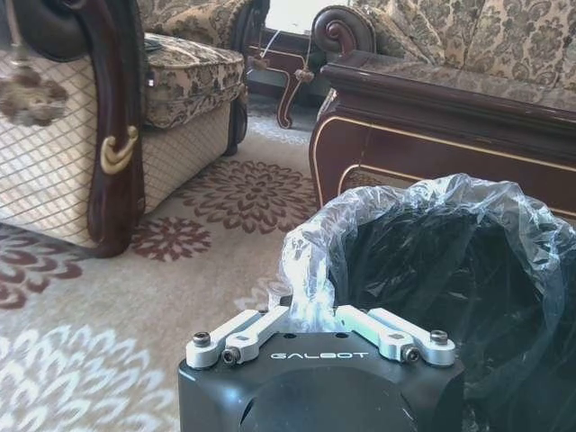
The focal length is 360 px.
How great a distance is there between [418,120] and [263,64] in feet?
3.62

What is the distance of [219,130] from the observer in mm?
1305

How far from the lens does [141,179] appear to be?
2.870 ft

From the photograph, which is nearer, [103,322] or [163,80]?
[103,322]

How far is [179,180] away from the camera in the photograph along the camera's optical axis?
1.09 m

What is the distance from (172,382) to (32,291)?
370 millimetres

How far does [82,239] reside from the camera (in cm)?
76.0

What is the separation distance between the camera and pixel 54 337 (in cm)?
63.3

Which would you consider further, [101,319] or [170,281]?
[170,281]

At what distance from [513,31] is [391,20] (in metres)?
0.84

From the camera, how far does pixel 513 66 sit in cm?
202.3

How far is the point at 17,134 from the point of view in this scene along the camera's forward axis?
2.251 ft

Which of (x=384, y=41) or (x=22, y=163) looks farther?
(x=384, y=41)

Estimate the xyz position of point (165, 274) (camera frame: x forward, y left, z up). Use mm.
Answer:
(829, 290, -124)

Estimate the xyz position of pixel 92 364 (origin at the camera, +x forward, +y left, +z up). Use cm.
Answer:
(60.1, 33.7, -24.4)

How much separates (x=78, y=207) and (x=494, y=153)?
0.85 meters

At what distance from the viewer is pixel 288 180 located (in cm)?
141.0

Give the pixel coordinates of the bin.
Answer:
[450, 270]
